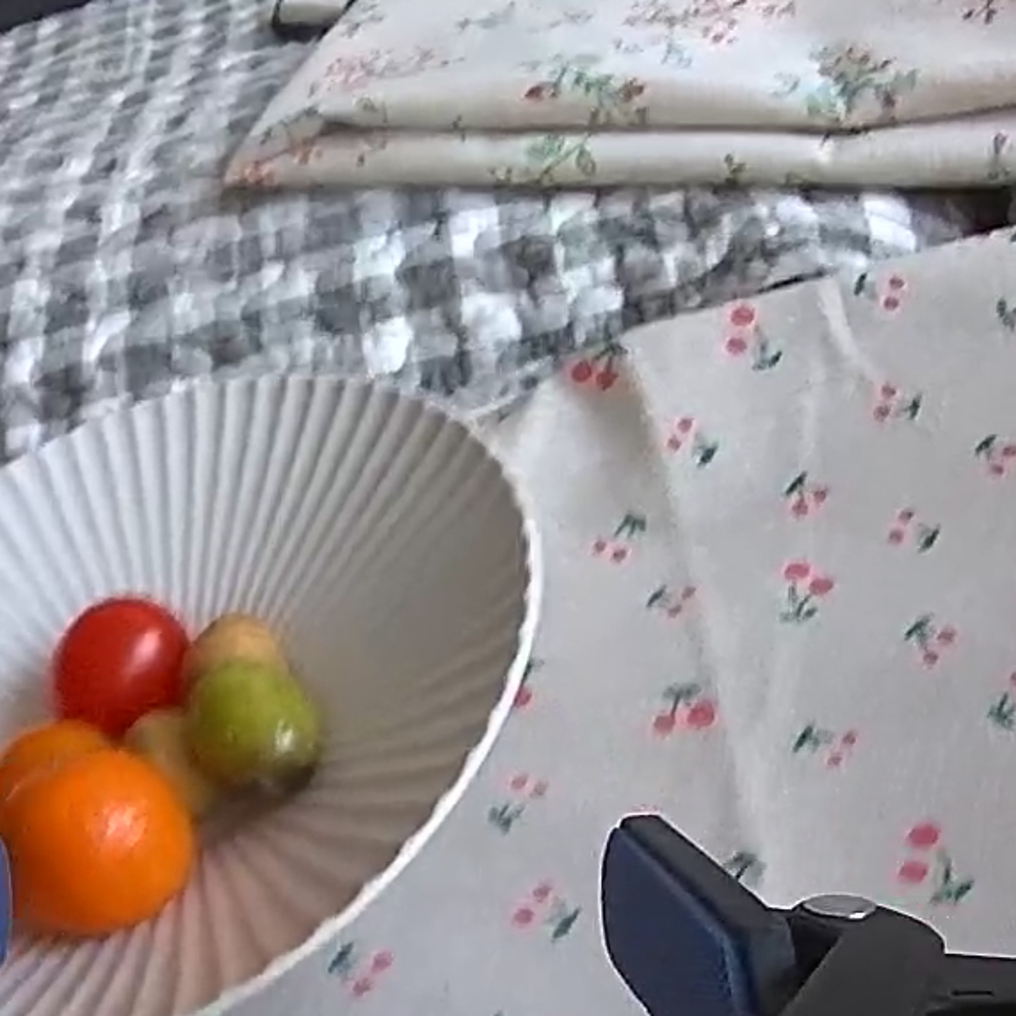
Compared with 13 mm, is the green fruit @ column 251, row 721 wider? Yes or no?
yes
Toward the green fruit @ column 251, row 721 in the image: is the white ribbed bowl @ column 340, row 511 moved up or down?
down
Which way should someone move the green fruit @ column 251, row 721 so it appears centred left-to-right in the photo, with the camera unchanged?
right
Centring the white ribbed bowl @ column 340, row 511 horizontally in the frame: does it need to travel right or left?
right
